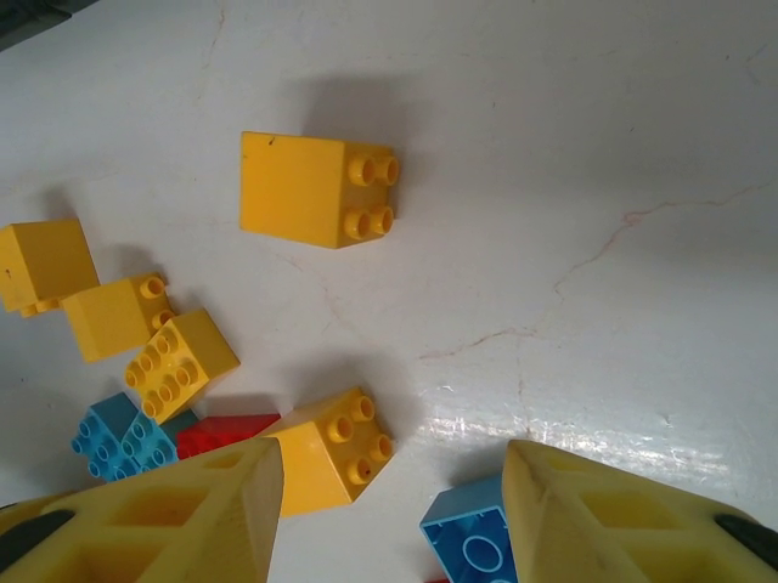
Taking the top-left corner as the origin, which would have the maximum y pixel coordinate, the yellow lego at (334,451) or the blue lego at (474,539)?
A: the yellow lego B: the blue lego
B
A guess about which side of the yellow lego at (334,451) the blue lego at (474,539) is on turned out correct. Which side was guessed, left or right?
A: left B: right
B
If this image were projected onto a thin screen and watched from behind the screen, would the yellow lego at (334,451) appear to the right or left of the blue lego at (474,539)?
A: right B: left
A
